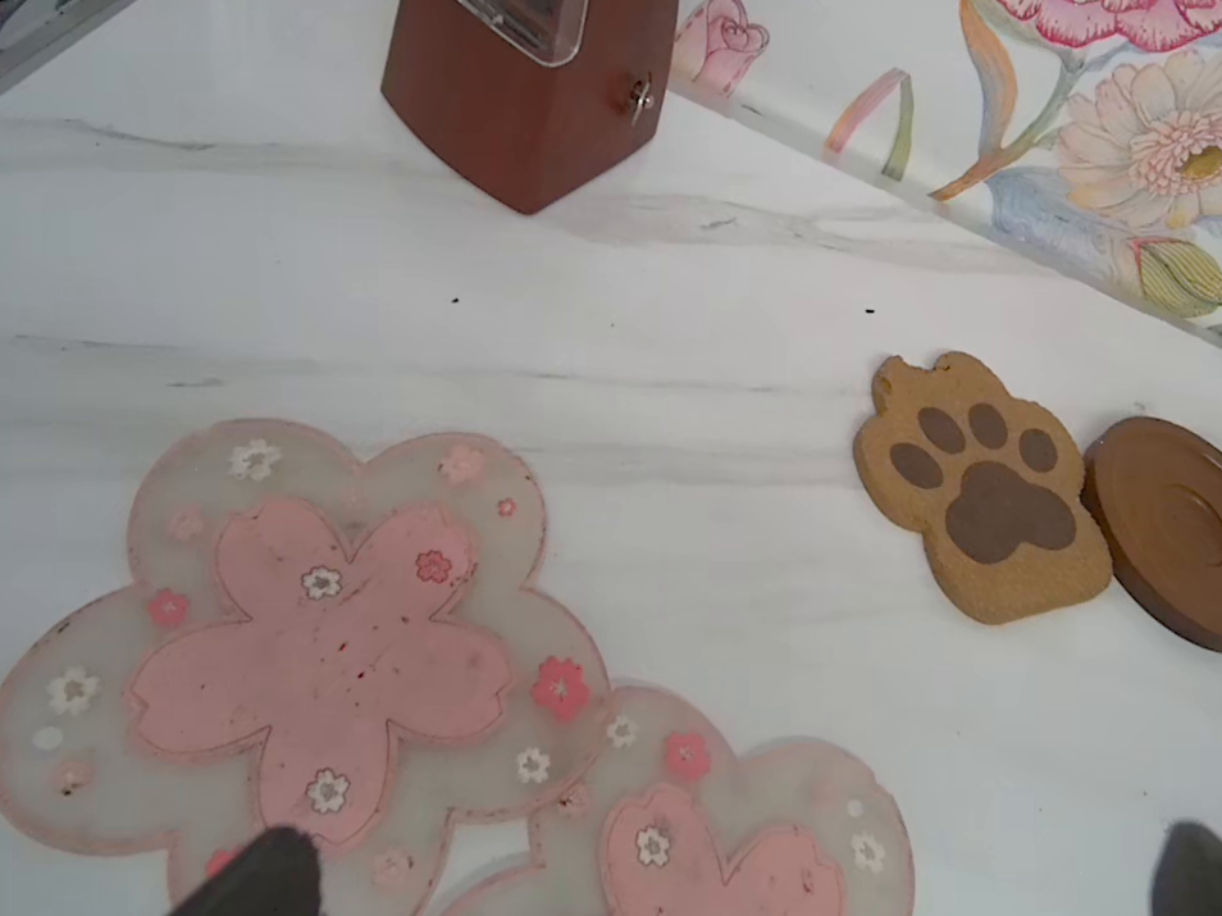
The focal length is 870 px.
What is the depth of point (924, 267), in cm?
45.7
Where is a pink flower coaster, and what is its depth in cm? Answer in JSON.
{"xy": [327, 674], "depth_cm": 24.7}
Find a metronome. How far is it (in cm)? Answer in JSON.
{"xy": [539, 7], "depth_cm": 33.2}
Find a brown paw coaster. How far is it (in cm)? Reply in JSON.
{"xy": [967, 460], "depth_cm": 37.5}
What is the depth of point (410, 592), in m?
0.268
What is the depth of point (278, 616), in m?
0.251
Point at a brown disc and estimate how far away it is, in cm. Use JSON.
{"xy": [1198, 541], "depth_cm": 39.6}
